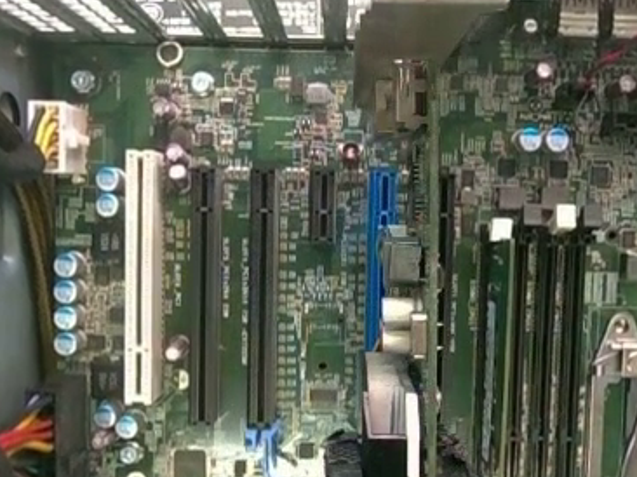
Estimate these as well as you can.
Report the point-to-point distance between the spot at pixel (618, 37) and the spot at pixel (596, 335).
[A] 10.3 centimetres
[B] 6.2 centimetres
A
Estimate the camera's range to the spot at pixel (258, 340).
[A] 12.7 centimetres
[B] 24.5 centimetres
B
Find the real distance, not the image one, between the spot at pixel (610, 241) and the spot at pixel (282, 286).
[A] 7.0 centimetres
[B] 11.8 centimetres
B
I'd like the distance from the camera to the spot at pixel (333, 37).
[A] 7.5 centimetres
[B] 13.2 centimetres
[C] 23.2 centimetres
C
